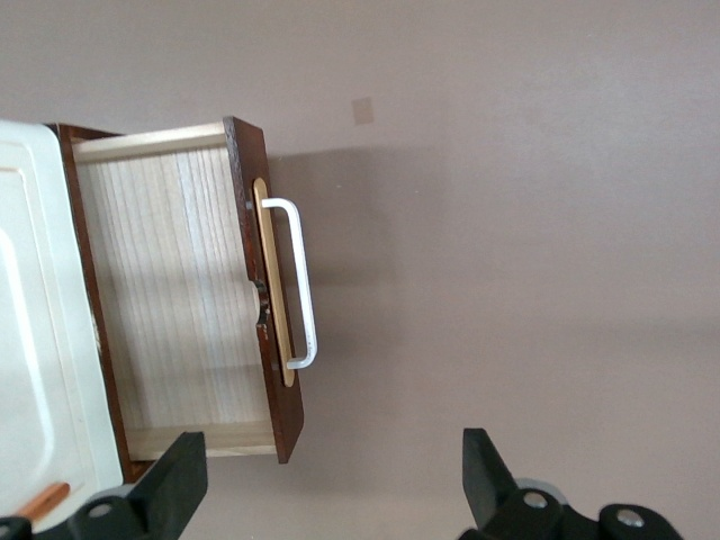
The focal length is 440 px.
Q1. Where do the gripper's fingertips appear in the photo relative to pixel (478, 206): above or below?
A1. below

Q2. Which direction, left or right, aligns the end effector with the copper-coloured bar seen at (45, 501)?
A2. left

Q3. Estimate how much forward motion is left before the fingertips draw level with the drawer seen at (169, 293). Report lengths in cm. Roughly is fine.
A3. roughly 29 centimeters

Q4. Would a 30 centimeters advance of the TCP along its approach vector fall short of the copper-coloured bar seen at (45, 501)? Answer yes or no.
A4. no

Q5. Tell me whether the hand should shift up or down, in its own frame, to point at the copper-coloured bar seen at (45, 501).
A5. down

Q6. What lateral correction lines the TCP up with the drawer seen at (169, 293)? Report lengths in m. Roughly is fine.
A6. left: 0.19 meters

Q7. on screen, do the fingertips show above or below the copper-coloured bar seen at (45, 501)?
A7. above

